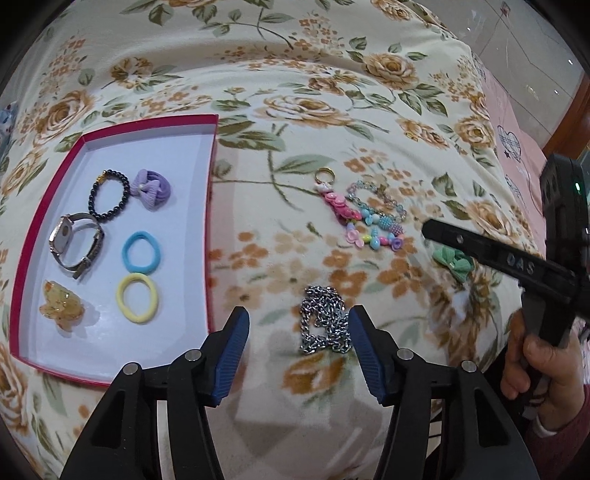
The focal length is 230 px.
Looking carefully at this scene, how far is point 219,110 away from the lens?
284 mm

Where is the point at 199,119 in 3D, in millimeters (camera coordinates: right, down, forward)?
(-124, -167, 229)

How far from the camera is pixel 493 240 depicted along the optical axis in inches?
4.46

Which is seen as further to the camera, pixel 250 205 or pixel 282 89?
pixel 282 89

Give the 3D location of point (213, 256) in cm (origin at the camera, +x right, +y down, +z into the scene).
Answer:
(-6.7, 0.3, 17.1)

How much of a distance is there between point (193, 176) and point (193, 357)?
191 millimetres

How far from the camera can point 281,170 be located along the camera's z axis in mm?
239

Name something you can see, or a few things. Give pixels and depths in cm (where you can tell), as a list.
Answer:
- floral bedspread (295, 92): 34.7 cm
- red tray (178, 240): 17.0 cm
- watch (74, 240)
- silver chain (325, 321)

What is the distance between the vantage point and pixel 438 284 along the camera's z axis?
0.185 metres

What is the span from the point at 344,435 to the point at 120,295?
0.187m

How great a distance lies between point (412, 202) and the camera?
0.253 m

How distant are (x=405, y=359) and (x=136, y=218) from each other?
0.738 feet

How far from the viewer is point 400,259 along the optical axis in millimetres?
195

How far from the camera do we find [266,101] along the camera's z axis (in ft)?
1.023

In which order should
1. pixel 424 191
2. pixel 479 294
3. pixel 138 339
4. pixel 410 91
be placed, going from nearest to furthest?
1. pixel 138 339
2. pixel 479 294
3. pixel 424 191
4. pixel 410 91

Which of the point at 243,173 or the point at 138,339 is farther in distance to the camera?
the point at 243,173

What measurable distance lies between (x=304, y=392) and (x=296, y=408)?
12 millimetres

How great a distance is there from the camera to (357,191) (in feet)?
0.803
